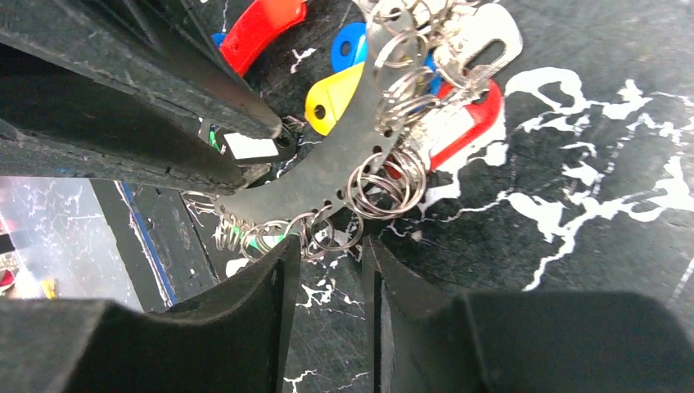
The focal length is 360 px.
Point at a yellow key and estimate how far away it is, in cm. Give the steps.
Pixel: (331, 93)
Endpoints: (311, 124), (348, 68)
Apparent size = sqrt((348 - 311)^2 + (124 - 68)^2) = 67 px
Real size: about 2.7 cm
Depth = focal length * real size / apparent size = 360 * 2.7 / 67 = 14.5 cm
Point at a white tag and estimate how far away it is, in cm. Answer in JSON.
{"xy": [246, 147], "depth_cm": 17.7}
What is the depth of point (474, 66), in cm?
11.6
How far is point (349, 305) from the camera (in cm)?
17.0
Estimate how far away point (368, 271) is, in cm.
13.0
